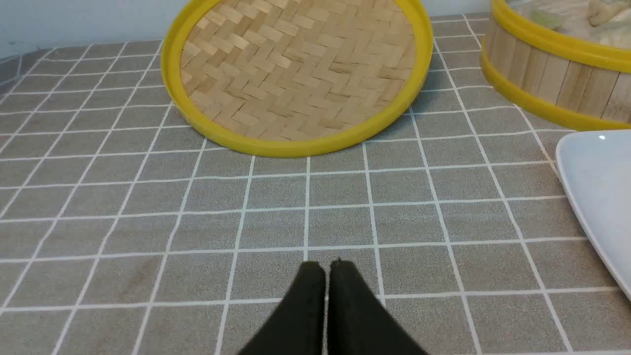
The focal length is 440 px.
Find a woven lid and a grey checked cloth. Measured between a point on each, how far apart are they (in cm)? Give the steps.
Woven lid: at (296, 74), depth ≈ 45.1 cm
Grey checked cloth: at (345, 206), depth ≈ 33.2 cm
Gap across the image ≈ 13.4 cm
Depth gap = 45.1 - 33.2 = 11.9 cm
Distance = √(gap across the image² + depth gap²) = √(13.4² + 11.9²) = 17.9 cm
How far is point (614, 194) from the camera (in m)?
0.315
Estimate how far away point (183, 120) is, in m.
0.439
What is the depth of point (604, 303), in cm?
25.9
